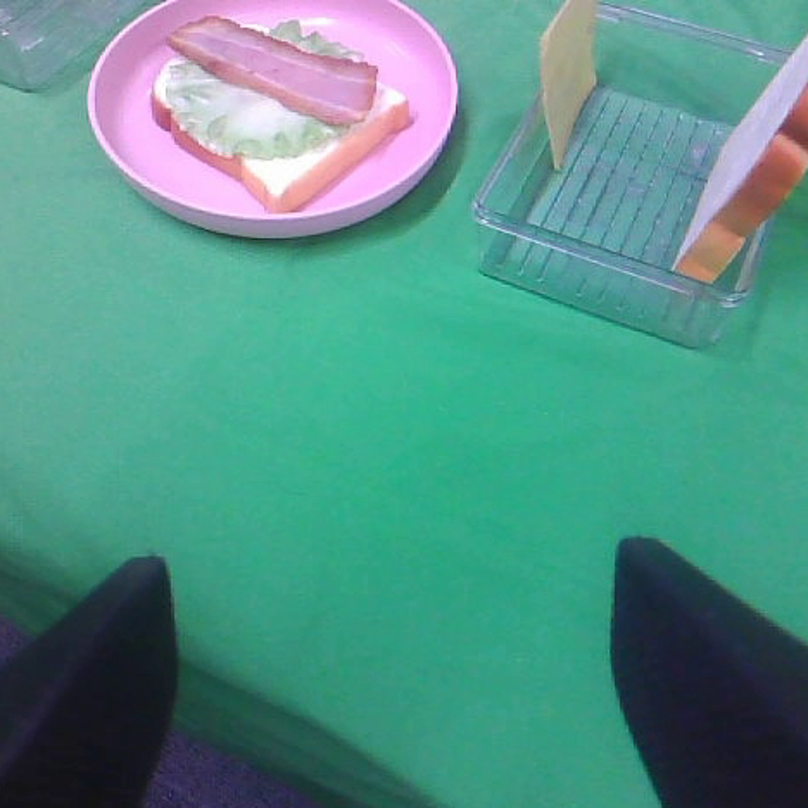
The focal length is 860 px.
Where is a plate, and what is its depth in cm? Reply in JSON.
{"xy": [399, 42], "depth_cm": 53.2}
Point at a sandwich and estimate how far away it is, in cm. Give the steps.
Position in the image: (280, 107)
Edge pixels: (175, 31), (356, 164)
Size in pixels = sqrt((356 - 175)**2 + (164 - 31)**2) = 225 px
Actual size ~ 13.5 cm
Distance from the camera = focal length * actual size / size in pixels = 860 * 13.5 / 225 = 51.6 cm
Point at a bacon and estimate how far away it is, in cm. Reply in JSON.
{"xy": [325, 87], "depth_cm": 48.1}
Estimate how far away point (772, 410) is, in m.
0.408
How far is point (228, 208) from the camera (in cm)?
46.6
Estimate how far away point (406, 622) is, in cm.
34.9
